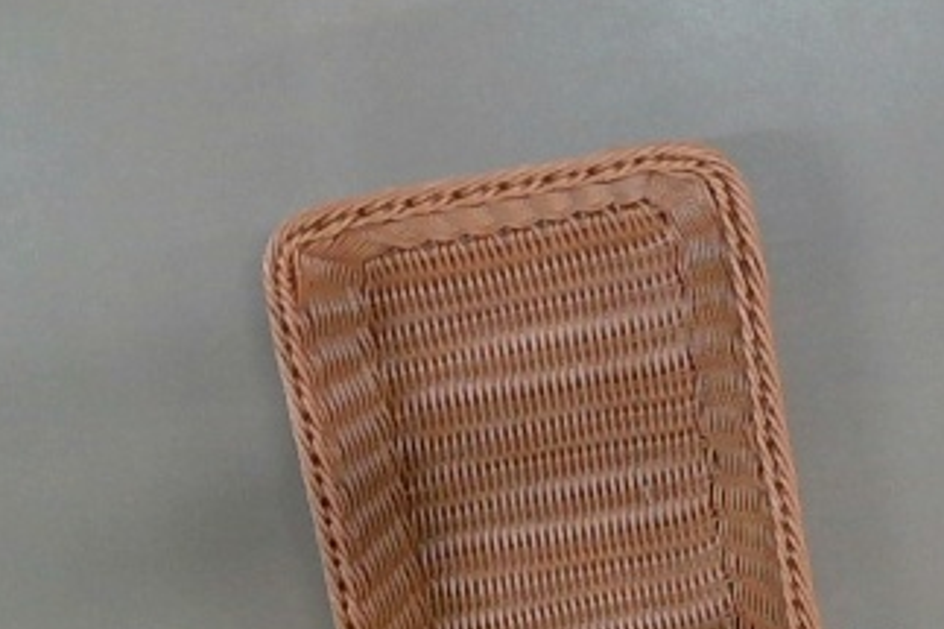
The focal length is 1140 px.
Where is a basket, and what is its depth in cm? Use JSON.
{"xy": [530, 373], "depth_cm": 62.2}
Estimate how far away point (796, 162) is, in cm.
60.4
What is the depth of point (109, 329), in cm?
62.7
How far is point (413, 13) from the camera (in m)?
0.599
